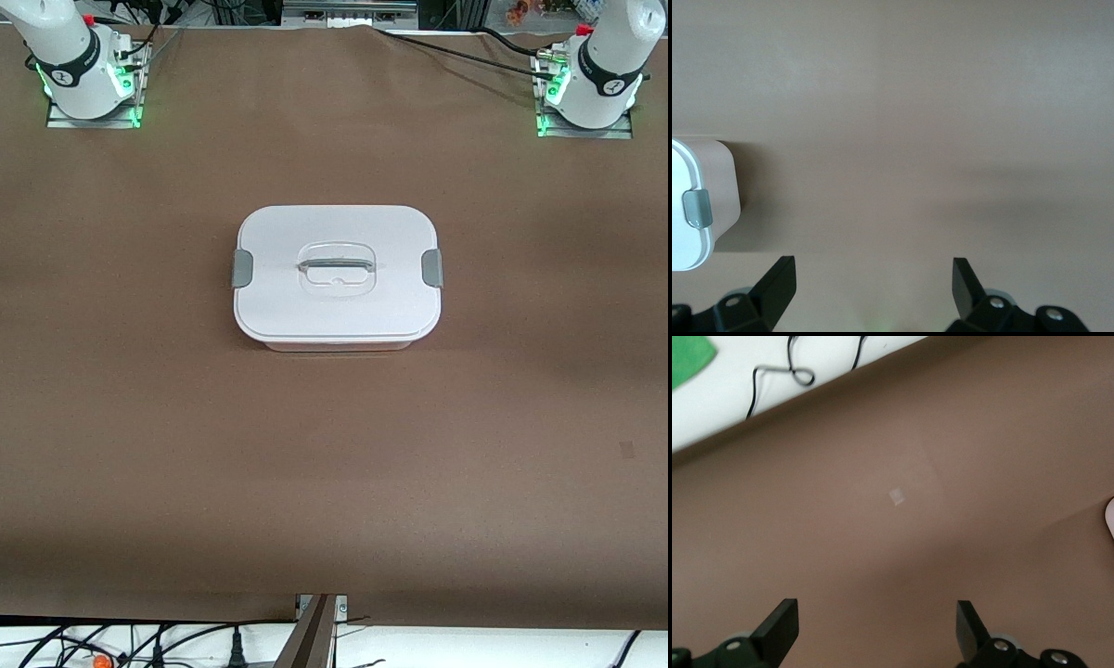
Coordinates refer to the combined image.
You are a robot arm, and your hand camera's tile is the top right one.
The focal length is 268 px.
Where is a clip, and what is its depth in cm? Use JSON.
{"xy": [697, 209], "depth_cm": 40.9}
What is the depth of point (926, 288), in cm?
63.1
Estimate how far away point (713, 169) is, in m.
0.474
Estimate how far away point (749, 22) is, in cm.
51.0
